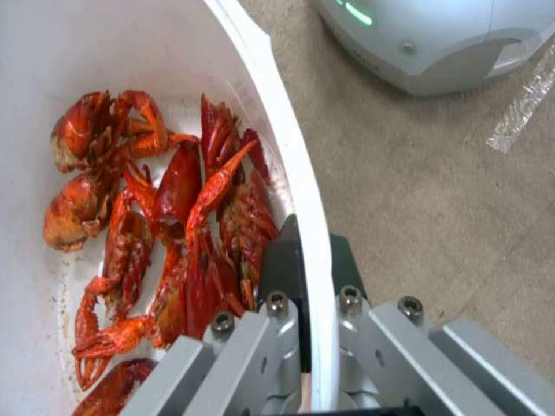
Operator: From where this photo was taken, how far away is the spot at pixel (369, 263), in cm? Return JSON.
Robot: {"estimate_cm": 66}
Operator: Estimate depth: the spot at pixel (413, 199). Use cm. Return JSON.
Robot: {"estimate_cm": 64}
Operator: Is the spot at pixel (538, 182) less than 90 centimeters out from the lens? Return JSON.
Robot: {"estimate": true}
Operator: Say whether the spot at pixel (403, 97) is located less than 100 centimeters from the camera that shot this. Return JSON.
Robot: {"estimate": true}
